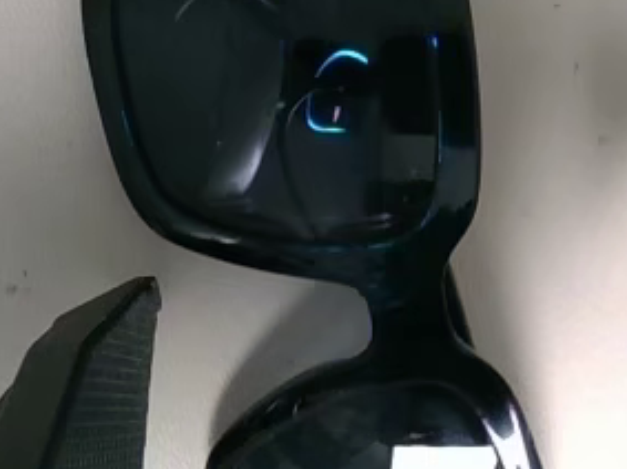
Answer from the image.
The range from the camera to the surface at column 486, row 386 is 5.1 inches.
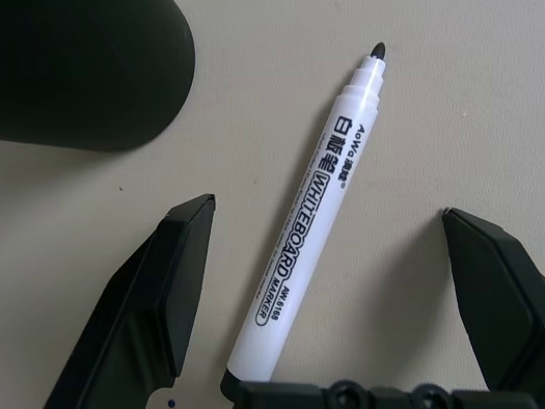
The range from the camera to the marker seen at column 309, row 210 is 4.8 inches.
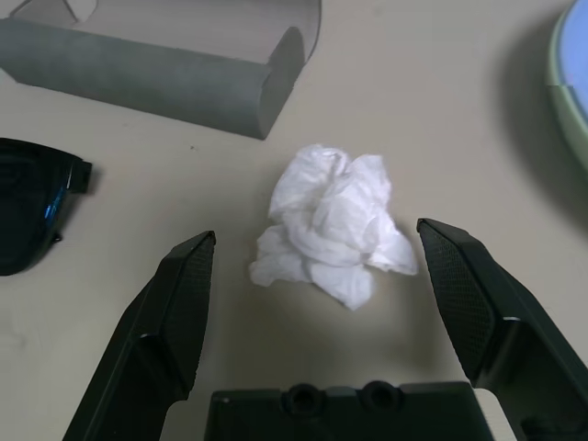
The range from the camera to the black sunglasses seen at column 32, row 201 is 5.7 inches.
